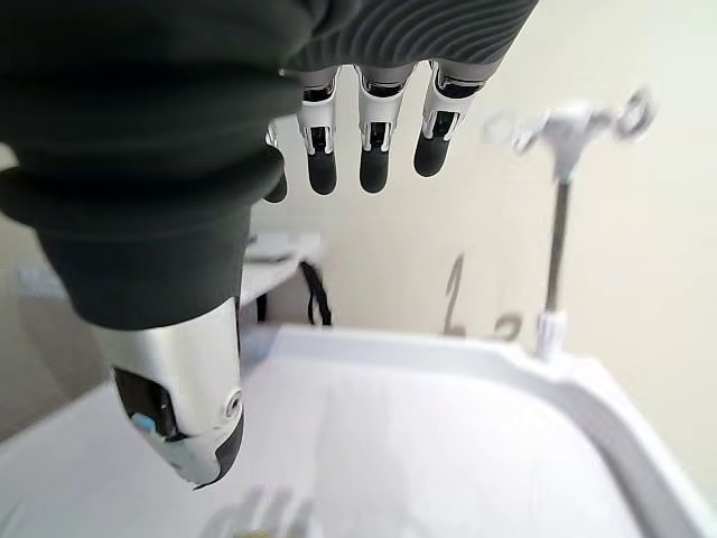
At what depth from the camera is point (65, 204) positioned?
1.67 inches

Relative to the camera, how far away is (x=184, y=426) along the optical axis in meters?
0.069

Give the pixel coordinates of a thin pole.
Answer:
(556, 224)
